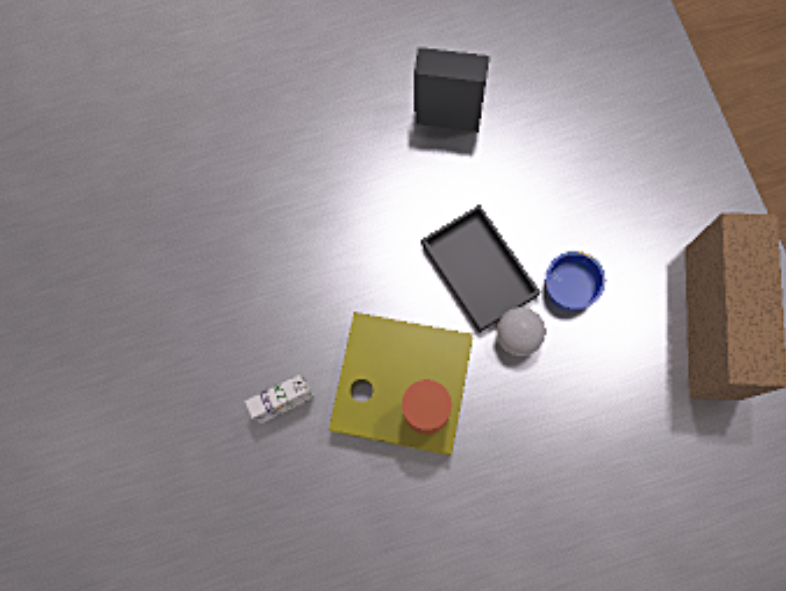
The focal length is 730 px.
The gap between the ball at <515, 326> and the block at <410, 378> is 2.0 centimetres.
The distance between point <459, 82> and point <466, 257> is 15.3 centimetres.
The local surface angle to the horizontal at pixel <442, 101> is 90°.
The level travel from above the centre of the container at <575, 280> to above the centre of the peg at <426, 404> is 17.7 centimetres.
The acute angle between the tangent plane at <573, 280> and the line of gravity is 90°.
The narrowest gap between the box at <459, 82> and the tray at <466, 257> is 8.0 centimetres.
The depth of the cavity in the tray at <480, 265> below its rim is 1.4 centimetres.
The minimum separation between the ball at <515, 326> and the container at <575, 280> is 2.0 centimetres.
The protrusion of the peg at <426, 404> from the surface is 5.4 centimetres.
